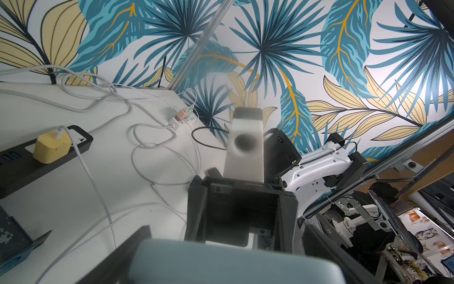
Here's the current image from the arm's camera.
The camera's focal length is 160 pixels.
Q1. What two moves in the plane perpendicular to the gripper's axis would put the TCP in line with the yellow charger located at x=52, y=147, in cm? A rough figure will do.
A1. 28 centimeters to the left and 4 centimeters down.

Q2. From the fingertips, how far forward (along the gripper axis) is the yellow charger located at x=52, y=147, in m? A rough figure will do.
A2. About 0.16 meters.

